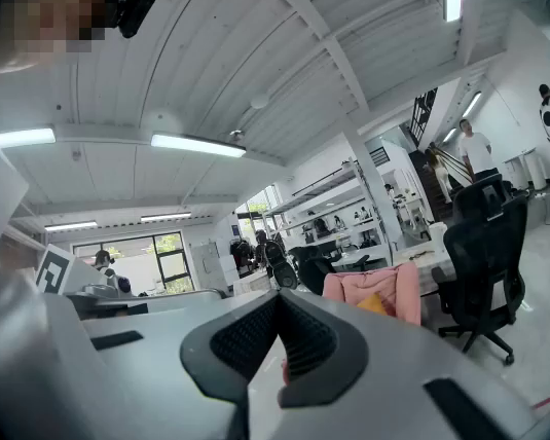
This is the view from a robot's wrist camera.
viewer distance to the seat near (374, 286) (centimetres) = 80
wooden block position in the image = Not in view
